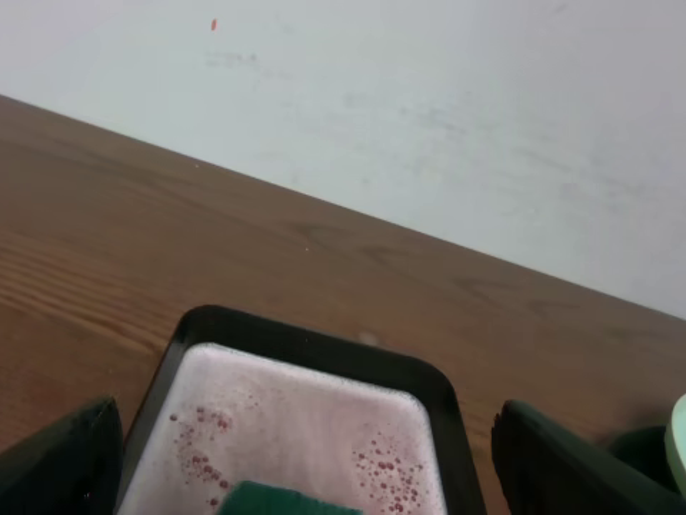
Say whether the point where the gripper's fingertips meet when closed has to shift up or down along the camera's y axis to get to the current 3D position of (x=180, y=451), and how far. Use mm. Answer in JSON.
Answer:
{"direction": "down", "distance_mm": 72}

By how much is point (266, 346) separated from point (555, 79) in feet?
1.424

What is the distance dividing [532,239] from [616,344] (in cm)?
15.8

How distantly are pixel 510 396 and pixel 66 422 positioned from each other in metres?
0.383

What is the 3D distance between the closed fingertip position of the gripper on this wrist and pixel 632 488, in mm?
56

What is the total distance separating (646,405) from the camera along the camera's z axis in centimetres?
45.6

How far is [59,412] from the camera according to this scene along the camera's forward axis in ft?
0.816

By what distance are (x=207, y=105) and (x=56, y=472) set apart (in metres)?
0.538

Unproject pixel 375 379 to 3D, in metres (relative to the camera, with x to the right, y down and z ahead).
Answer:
(0.022, 0.087, 0.334)

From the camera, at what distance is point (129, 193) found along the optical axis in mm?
465

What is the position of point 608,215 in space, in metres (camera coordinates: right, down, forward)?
(0.330, -0.053, 0.602)

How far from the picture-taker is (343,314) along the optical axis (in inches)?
16.38

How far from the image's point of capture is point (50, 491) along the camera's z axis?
6.8cm

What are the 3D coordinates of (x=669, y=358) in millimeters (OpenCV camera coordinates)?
(370, 114, 550)

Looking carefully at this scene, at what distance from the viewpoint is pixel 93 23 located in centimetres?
50.3

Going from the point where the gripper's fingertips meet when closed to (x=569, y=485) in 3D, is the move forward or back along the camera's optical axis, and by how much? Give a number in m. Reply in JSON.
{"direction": "back", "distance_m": 0.022}

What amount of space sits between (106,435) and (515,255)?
0.615 m

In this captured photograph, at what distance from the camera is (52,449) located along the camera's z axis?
2.66 inches

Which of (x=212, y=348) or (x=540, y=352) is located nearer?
(x=212, y=348)

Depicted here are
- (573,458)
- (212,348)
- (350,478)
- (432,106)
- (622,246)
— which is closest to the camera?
(573,458)

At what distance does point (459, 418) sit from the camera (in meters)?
0.300

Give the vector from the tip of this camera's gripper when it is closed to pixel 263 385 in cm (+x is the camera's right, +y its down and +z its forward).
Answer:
(-4.5, 5.1, 21.1)

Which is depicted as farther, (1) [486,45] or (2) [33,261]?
(1) [486,45]

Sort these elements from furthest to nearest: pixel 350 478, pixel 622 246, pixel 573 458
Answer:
pixel 622 246, pixel 350 478, pixel 573 458

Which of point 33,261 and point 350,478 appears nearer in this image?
point 350,478

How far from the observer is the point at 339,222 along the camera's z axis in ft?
1.854

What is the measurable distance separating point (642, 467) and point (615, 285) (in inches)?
13.51
